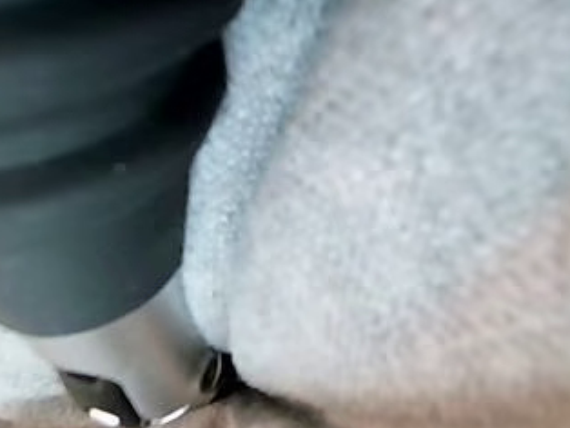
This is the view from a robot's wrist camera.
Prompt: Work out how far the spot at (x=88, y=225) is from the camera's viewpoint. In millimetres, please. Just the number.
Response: 66

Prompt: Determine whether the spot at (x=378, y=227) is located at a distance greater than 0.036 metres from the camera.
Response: yep

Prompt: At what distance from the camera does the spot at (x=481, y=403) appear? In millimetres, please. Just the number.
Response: 61

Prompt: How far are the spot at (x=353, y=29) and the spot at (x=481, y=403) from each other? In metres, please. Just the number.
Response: 0.044

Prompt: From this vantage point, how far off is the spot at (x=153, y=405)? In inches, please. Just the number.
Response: 3.6

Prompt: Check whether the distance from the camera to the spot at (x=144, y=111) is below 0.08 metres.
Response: yep

